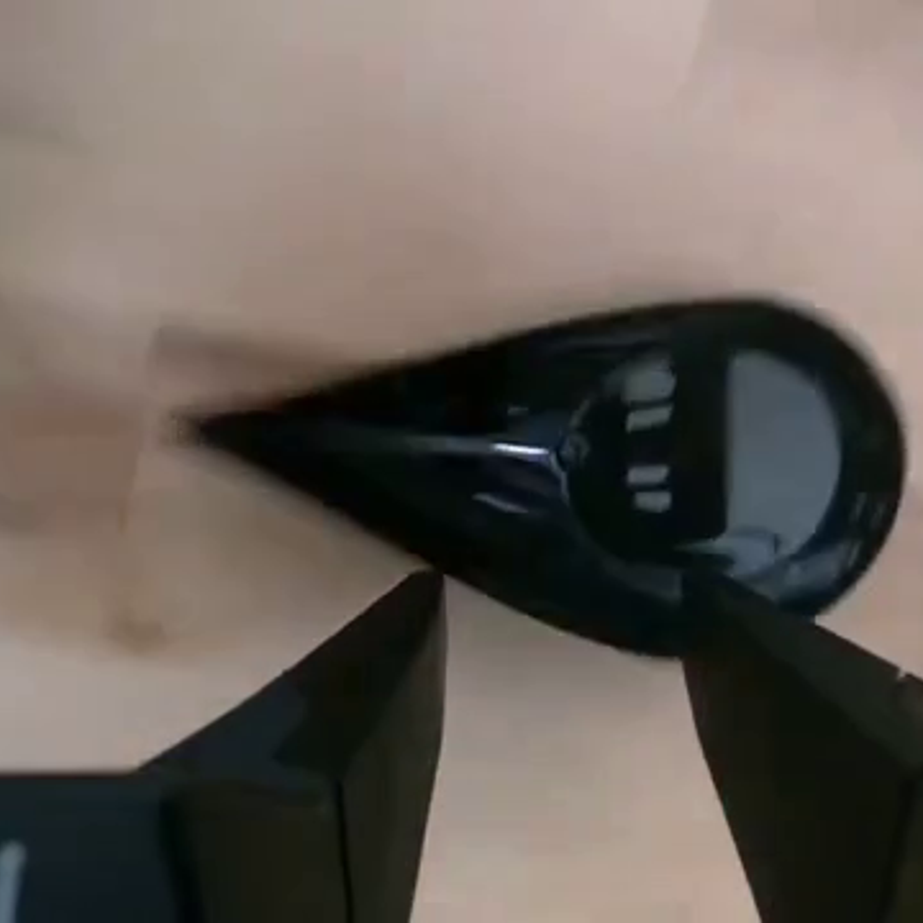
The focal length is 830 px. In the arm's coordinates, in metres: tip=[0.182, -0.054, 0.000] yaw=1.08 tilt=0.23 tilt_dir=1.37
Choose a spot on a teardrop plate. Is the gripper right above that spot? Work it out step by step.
Teardrop plate: pixel (614, 475)
Spot straight below the gripper: (554, 590)
Error right in the image ≈ 0.008 m
Error up in the image ≈ 0.017 m
Image right, in the arm's axes = (cos(yaw), sin(yaw)) = (cos(1.08), sin(1.08)) = (0.471, 0.882)
Image up, in the arm's axes = (-sin(yaw), cos(yaw)) = (-0.882, 0.471)
Move = error right * image right + error up * image up = 0.008 * (0.471, 0.882) + 0.017 * (-0.882, 0.471) = (-0.011, 0.015) m
Goal = tip + move = (0.182, -0.054) + (-0.011, 0.015) = (0.171, -0.039) m
Length of the move = sqrt((-0.011)^2 + 0.015^2) = 0.019 m
Lined up (within 0.02 m)? 0.019 < 0.02, so yes
